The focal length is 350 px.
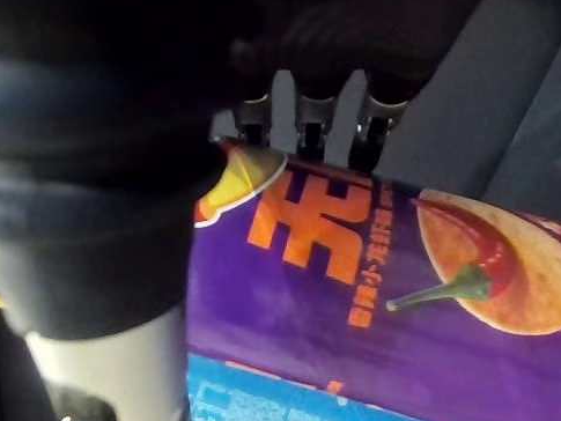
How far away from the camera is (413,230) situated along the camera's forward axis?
97 mm

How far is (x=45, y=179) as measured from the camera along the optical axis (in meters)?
0.045

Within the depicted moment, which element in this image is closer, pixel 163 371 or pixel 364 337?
pixel 163 371

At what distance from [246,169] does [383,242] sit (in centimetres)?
4.3

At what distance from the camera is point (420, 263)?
9.3 cm

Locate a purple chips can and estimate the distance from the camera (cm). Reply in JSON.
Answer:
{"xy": [422, 286], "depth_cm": 9.1}

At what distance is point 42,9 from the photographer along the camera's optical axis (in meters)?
0.037

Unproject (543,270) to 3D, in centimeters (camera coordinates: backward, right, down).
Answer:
(-9.4, 6.9, 1.6)

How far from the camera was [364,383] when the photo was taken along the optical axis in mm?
91

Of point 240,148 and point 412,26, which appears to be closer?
point 412,26

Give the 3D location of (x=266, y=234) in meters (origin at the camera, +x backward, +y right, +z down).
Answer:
(-0.095, -0.004, 0.007)

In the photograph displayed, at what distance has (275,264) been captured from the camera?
9.3 centimetres

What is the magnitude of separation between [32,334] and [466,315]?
9.6 cm

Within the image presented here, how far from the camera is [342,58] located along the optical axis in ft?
0.248

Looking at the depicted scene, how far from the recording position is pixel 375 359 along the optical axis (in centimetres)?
9.0
